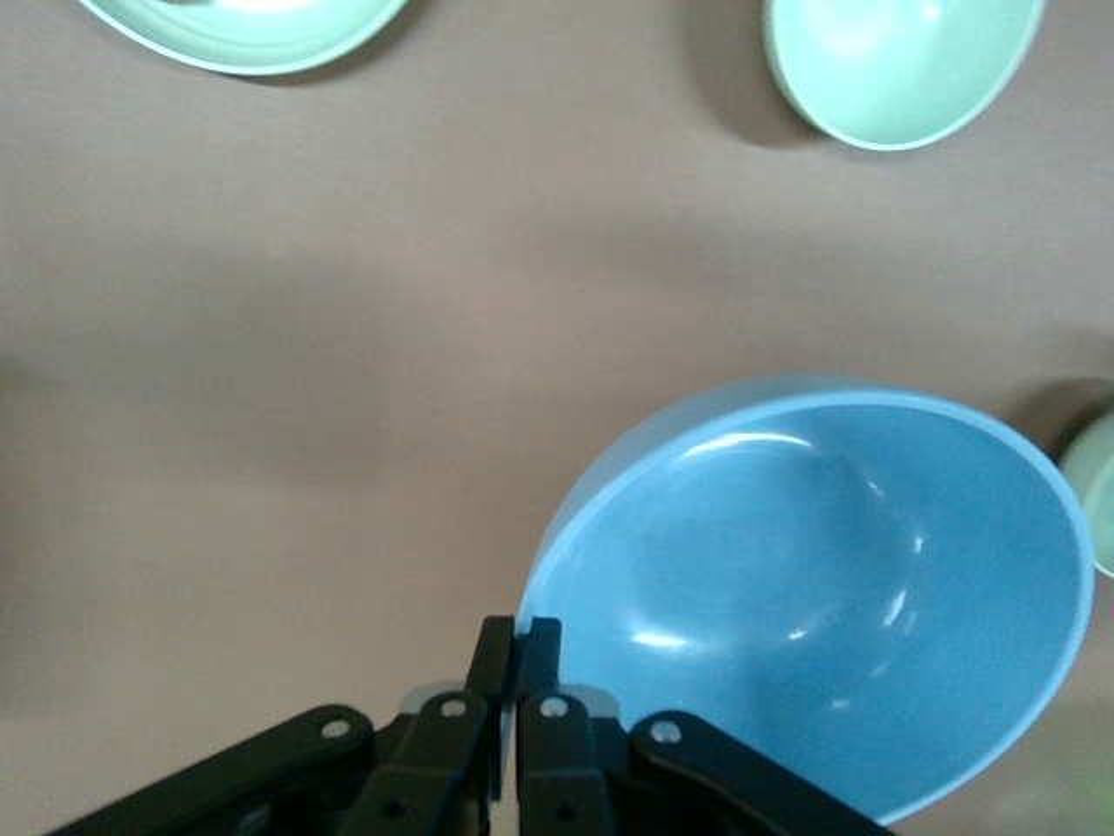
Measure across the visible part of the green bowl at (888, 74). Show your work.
True span: about 12.0 cm
Edges: (773, 74), (1012, 74)
Apparent span = 1012 - 773 = 239 px
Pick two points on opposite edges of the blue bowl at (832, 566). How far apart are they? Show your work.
True span: about 12.5 cm
Edges: (578, 484), (1067, 668)
Apparent span = sqrt((1067 - 578)^2 + (668 - 484)^2) = 522 px
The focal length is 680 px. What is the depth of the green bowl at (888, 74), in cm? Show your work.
Distance = focal length * true span / apparent span = 680 * 12.0 / 239 = 34.1 cm
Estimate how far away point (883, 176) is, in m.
0.400
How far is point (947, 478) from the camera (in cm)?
17.1
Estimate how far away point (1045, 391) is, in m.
0.469
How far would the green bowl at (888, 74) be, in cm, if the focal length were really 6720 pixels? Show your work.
Distance = focal length * true span / apparent span = 6720 * 12.0 / 239 = 337.4 cm
